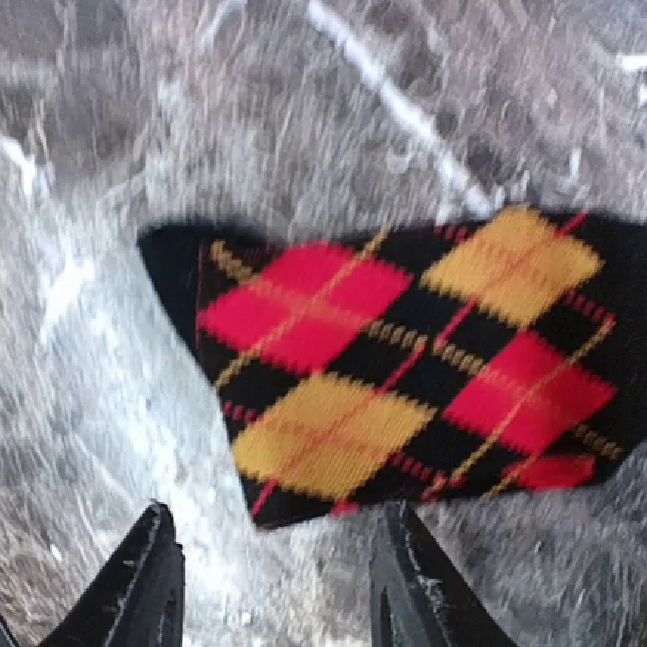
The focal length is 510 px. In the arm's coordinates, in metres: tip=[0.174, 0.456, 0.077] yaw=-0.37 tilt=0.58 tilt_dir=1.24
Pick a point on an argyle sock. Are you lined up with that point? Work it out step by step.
Argyle sock: pixel (427, 362)
Spot straight below the gripper: (281, 539)
Offset right in the picture: about 0.047 m
Offset up in the picture: about 0.058 m
Picture right, in the arm's axes = (cos(yaw), sin(yaw)) = (cos(-0.37), sin(-0.37)) = (0.932, -0.362)
Picture up, in the arm's axes = (-sin(yaw), cos(yaw)) = (0.362, 0.932)
Move = offset right * picture right + offset up * picture up = 0.047 * (0.932, -0.362) + 0.058 * (0.362, 0.932) = (0.065, 0.037) m
Goal = tip + move = (0.174, 0.456) + (0.065, 0.037) = (0.239, 0.493) m
Length of the move = sqrt(0.065^2 + 0.037^2) = 0.075 m
Lined up (within 0.02 m)? 0.075 >= 0.02, so no
